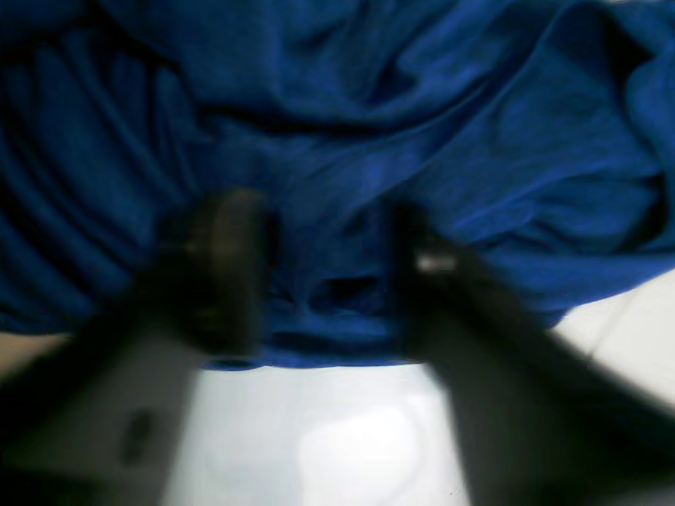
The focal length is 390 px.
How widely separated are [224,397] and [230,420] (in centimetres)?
1.2

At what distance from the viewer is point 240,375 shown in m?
0.167

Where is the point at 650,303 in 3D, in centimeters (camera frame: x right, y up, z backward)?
(14.2, -2.3, -18.2)

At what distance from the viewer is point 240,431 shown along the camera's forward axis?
0.171m

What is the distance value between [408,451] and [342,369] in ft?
0.171

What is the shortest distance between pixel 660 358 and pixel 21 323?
0.889 ft

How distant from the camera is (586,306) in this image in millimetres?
178

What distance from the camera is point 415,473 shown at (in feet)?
0.599

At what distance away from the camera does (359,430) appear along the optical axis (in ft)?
0.578

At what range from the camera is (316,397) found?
0.562 feet

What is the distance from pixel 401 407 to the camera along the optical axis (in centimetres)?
17.7

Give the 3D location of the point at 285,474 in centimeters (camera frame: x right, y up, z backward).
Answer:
(-2.4, -10.2, -17.6)

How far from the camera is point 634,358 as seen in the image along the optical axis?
0.185 meters

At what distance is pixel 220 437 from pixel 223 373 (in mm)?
31
